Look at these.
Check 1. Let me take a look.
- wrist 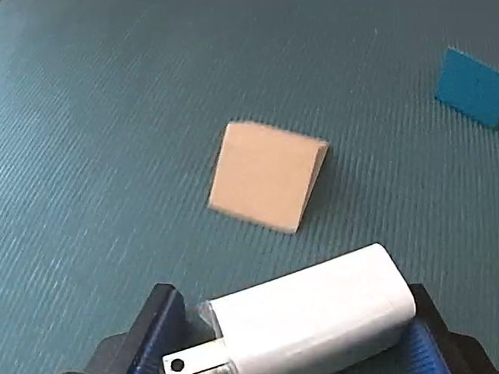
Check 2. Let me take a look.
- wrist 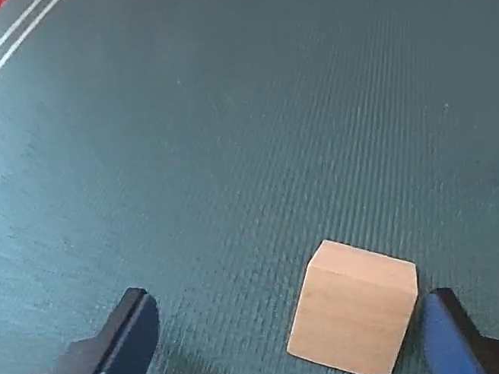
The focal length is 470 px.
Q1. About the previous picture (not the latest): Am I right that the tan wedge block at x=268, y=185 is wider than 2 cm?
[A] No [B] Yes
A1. B

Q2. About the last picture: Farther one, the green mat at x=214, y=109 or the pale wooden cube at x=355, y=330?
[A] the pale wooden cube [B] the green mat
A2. B

